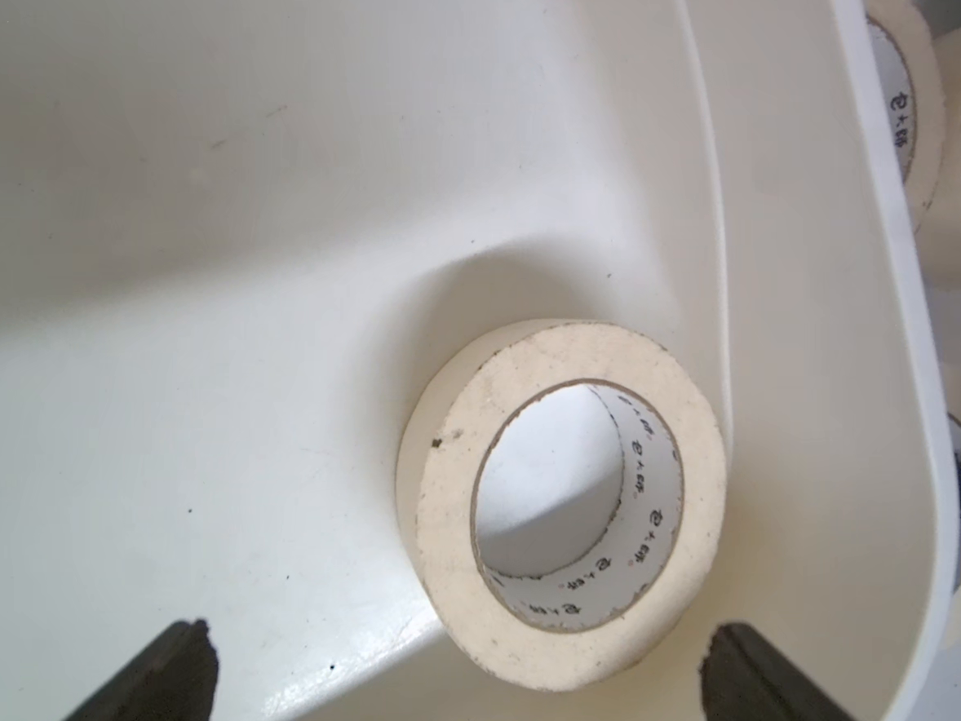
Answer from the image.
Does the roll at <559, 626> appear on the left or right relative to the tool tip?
Right.
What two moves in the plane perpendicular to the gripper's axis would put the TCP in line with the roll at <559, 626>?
32 millimetres right / 73 millimetres down.
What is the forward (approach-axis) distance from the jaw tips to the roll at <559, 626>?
60 millimetres.
